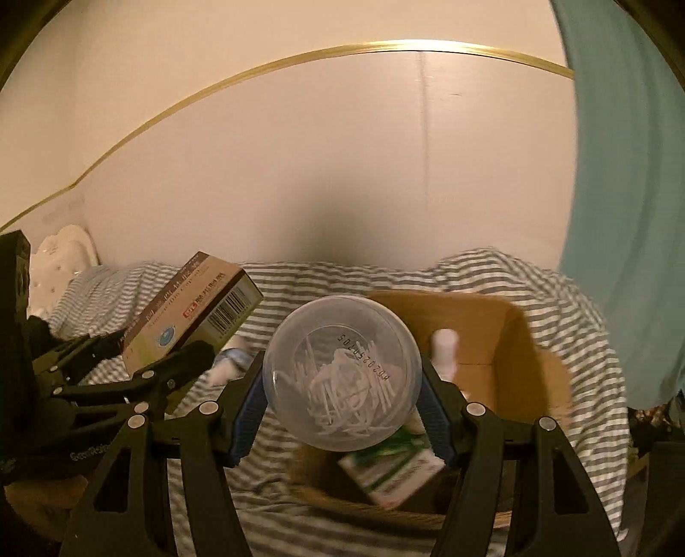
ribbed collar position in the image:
Not in frame
pixel of the jar:
(x=341, y=373)
